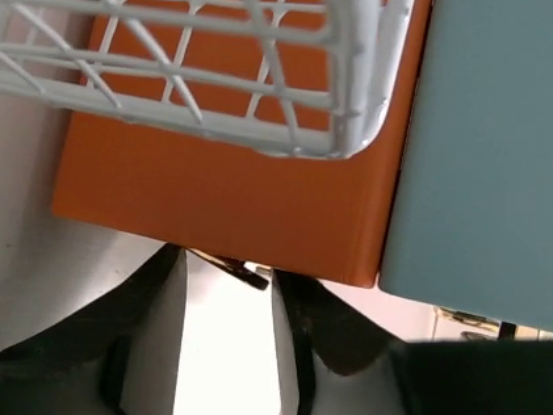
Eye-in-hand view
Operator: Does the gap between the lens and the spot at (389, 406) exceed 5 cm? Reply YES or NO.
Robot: NO
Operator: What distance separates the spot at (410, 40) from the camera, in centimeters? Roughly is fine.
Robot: Maybe 9 cm.
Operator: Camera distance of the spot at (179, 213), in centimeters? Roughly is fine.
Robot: That's 10 cm.
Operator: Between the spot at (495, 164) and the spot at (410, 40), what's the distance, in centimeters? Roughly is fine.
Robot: They're about 3 cm apart.
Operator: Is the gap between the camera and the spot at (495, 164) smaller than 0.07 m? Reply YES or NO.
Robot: NO
